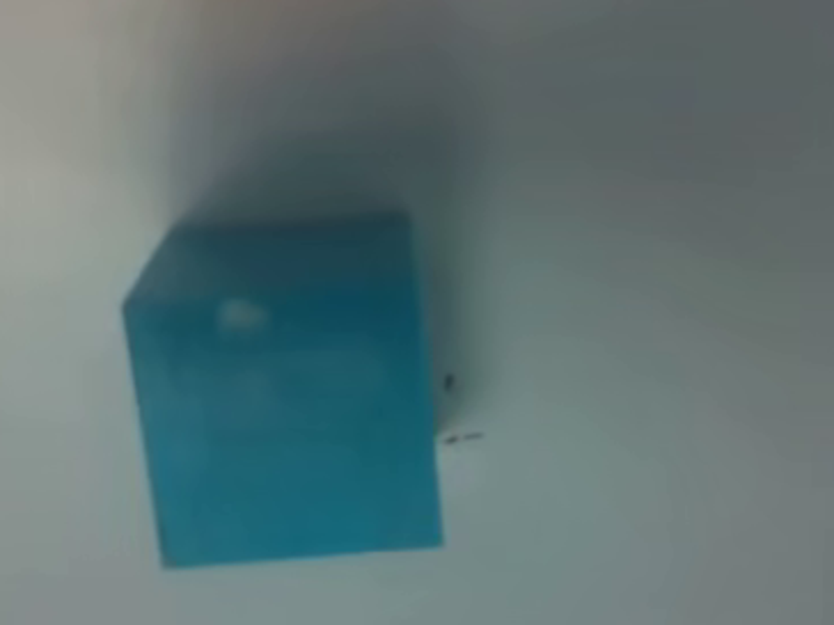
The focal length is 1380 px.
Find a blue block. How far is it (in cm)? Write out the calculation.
Position in the image: (280, 367)
Endpoints: (138, 401), (428, 376)
Apparent size = sqrt((428 - 138)**2 + (401 - 376)**2) = 291 px
True size ~ 4.0 cm
Depth = focal length * true size / apparent size = 1380 * 4.0 / 291 = 19.0 cm
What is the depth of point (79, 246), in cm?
22.2
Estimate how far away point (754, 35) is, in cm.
21.0
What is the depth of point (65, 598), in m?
0.243
